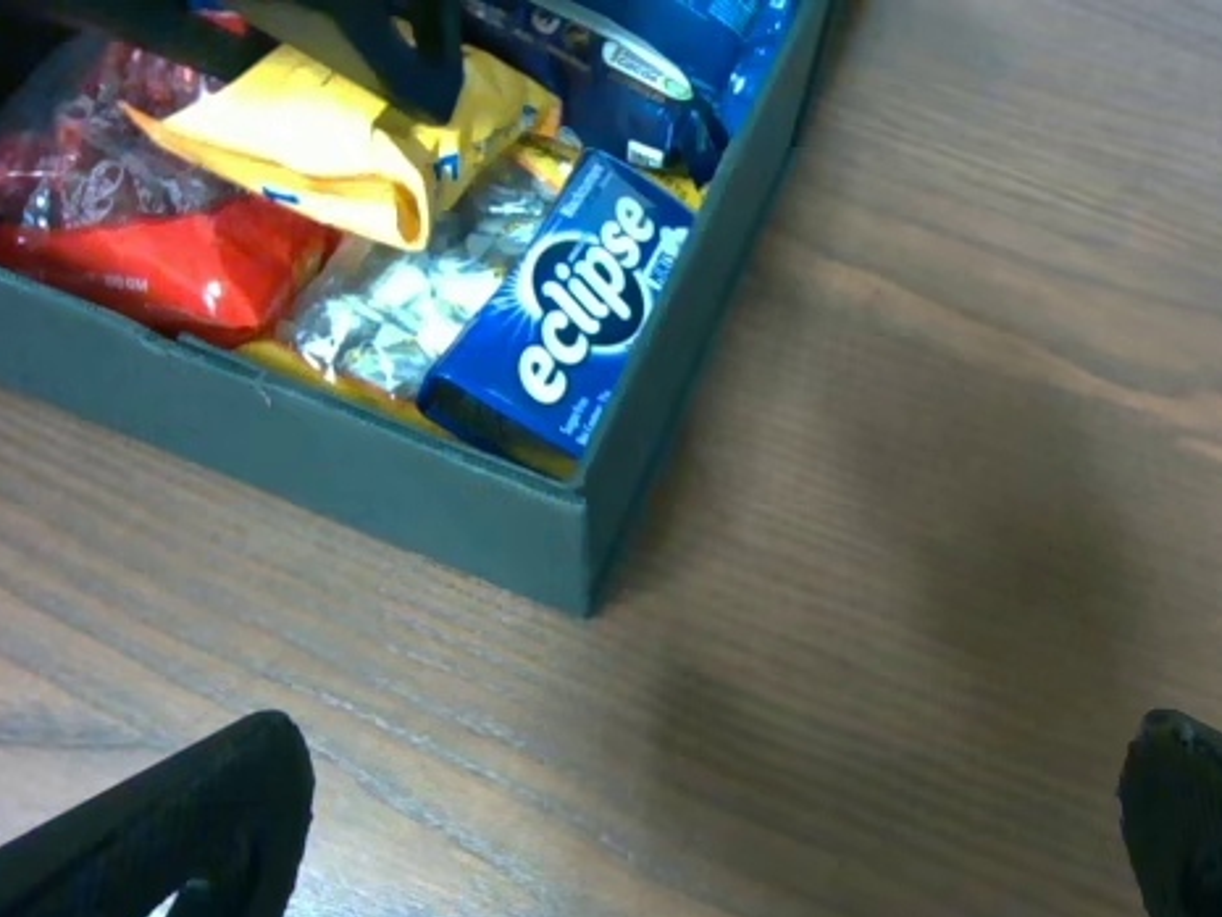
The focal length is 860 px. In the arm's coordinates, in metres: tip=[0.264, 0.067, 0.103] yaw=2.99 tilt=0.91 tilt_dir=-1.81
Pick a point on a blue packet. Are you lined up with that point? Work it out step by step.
Blue packet: at (529, 371)
Going straight down, the gripper lands at: (649, 844)
Offset right in the image ≈ -0.031 m
Offset up in the image ≈ 0.083 m
Image right, in the arm's axes = (cos(yaw), sin(yaw)) = (cos(2.99), sin(2.99)) = (-0.989, 0.151)
Image up, in the arm's axes = (-sin(yaw), cos(yaw)) = (-0.151, -0.989)
Move = offset right × image right + offset up × image up = -0.031 × (-0.989, 0.151) + 0.083 × (-0.151, -0.989) = (0.018, -0.087) m
Target = tip + move = (0.264, 0.067) + (0.018, -0.087) = (0.282, -0.020) m
Distance to move = √(0.018² + (-0.087)²) = 0.089 m
Lined up (within 0.02 m)? 0.089 ≥ 0.02, so no
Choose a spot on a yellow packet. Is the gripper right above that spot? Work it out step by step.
Yellow packet: at (295, 132)
Going straight down, the gripper lands at: (649, 844)
Offset right in the image ≈ -0.081 m
Offset up in the image ≈ 0.126 m
Image right, in the arm's axes = (cos(yaw), sin(yaw)) = (cos(2.99), sin(2.99)) = (-0.989, 0.151)
Image up, in the arm's axes = (-sin(yaw), cos(yaw)) = (-0.151, -0.989)
Move = offset right × image right + offset up × image up = -0.081 × (-0.989, 0.151) + 0.126 × (-0.151, -0.989) = (0.061, -0.137) m
Target = tip + move = (0.264, 0.067) + (0.061, -0.137) = (0.325, -0.070) m
Distance to move = √(0.061² + (-0.137)²) = 0.150 m
Lined up (within 0.02 m)? 0.150 ≥ 0.02, so no
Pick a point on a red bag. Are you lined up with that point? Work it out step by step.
Red bag: at (67, 198)
Going straight down, the gripper lands at: (649, 844)
Offset right in the image ≈ -0.142 m
Offset up in the image ≈ 0.131 m
Image right, in the arm's axes = (cos(yaw), sin(yaw)) = (cos(2.99), sin(2.99)) = (-0.989, 0.151)
Image up, in the arm's axes = (-sin(yaw), cos(yaw)) = (-0.151, -0.989)
Move = offset right × image right + offset up × image up = -0.142 × (-0.989, 0.151) + 0.131 × (-0.151, -0.989) = (0.121, -0.151) m
Target = tip + move = (0.264, 0.067) + (0.121, -0.151) = (0.385, -0.084) m
Distance to move = √(0.121² + (-0.151)²) = 0.193 m
Lined up (within 0.02 m)? 0.193 ≥ 0.02, so no
